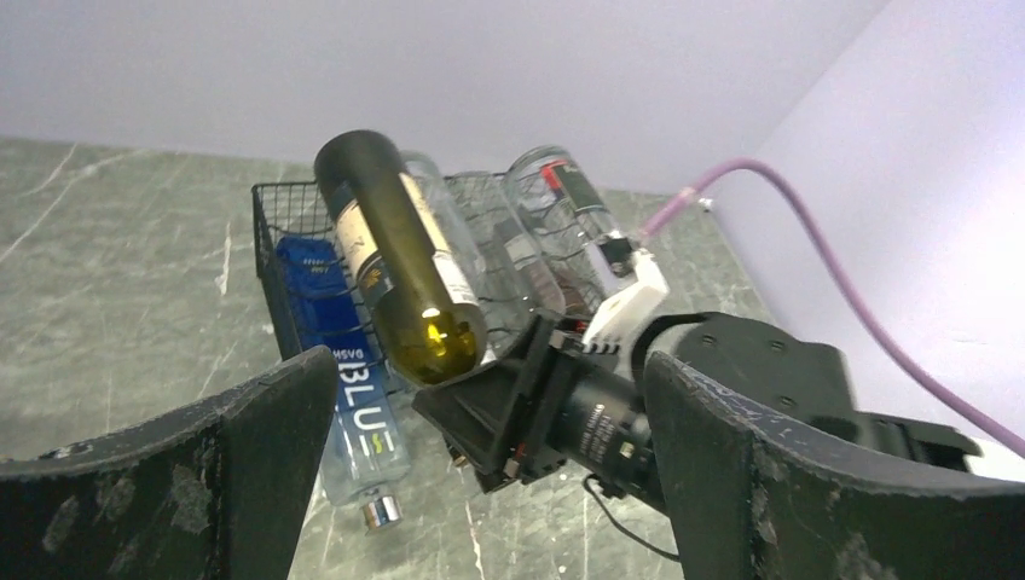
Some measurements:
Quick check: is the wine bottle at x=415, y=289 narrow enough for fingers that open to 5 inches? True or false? true
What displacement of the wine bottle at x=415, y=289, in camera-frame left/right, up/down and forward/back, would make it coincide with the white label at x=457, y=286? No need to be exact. right by 1 inch; up by 0 inches; forward by 0 inches
